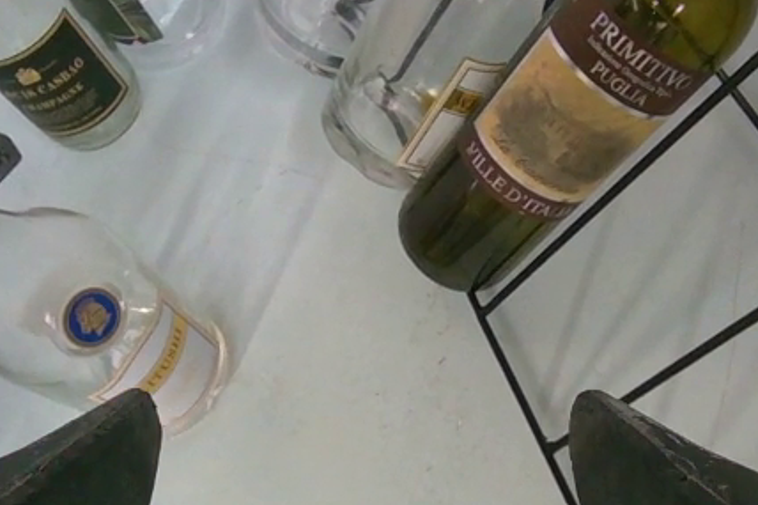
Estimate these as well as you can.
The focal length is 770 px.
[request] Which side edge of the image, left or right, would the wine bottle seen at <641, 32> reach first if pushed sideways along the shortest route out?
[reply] Right
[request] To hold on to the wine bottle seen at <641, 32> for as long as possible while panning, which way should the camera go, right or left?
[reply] Right
